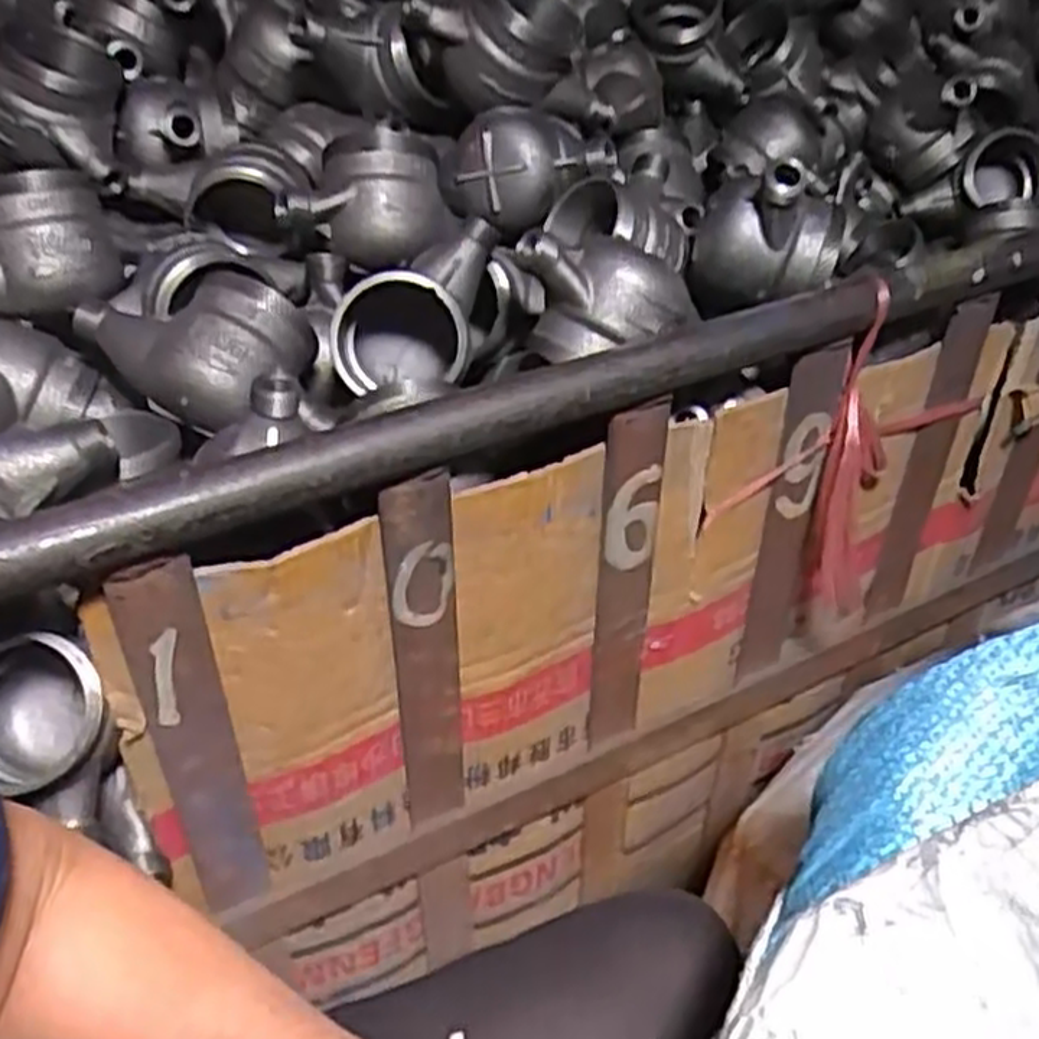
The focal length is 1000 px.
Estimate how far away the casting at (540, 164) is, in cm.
71.6
